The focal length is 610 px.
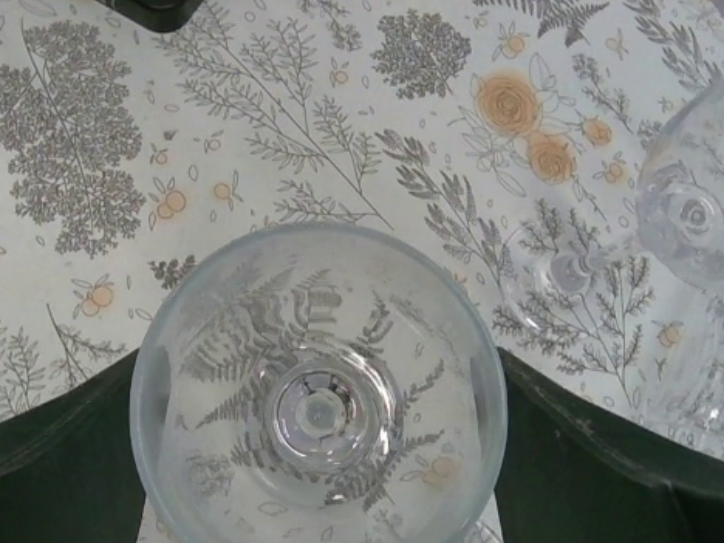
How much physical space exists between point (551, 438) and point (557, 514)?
0.01 m

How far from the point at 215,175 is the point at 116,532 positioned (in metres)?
0.23

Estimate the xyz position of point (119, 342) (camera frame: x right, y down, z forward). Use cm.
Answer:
(-11.5, 3.4, 28.2)

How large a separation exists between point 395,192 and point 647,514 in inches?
10.76

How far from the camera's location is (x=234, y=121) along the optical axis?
1.063 feet

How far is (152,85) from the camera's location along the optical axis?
319mm

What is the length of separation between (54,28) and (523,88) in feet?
0.87

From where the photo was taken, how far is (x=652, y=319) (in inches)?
13.73

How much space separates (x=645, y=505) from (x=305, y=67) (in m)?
0.31

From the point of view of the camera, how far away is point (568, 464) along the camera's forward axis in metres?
0.09

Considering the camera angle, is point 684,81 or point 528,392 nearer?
point 528,392

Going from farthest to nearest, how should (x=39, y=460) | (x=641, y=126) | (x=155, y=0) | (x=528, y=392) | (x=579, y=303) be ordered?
1. (x=641, y=126)
2. (x=579, y=303)
3. (x=155, y=0)
4. (x=528, y=392)
5. (x=39, y=460)

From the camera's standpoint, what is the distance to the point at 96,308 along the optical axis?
28.4 cm

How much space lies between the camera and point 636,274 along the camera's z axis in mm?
354

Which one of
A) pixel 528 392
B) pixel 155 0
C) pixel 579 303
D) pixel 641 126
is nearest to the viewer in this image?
pixel 528 392

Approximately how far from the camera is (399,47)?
359 mm

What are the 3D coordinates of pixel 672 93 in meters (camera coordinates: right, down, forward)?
(0.196, -0.112, 0.394)

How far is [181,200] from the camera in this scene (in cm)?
30.6

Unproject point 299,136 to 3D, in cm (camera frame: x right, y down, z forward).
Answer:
(-3.4, -7.3, 33.0)

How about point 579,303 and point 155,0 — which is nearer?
point 155,0

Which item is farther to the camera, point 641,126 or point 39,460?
point 641,126

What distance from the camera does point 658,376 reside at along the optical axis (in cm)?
34.0

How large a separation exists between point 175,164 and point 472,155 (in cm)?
16.4
